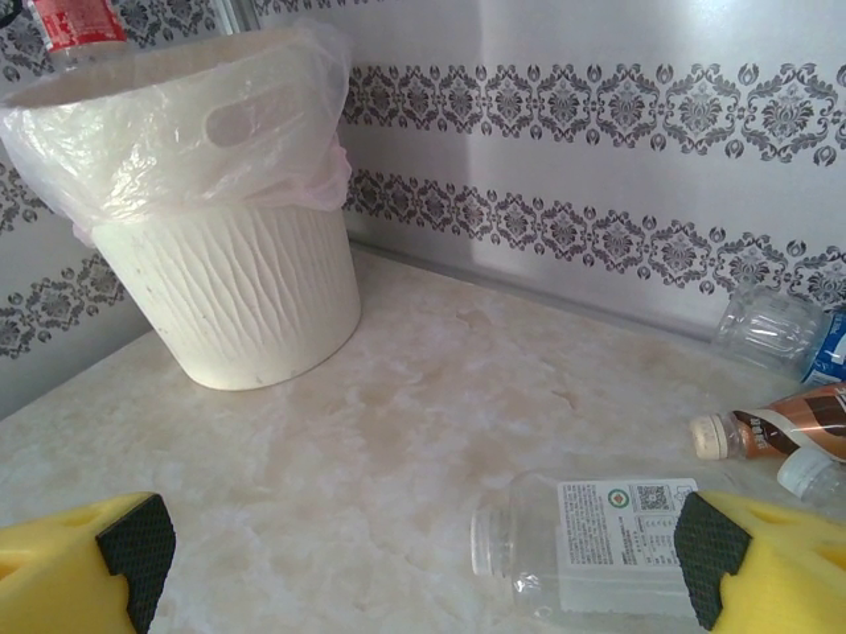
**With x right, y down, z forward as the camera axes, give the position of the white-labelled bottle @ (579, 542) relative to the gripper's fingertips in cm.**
(9.2, 9.4, 21.2)

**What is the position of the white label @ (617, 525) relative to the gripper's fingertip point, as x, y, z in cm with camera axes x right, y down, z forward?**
(11.6, 8.6, 21.6)

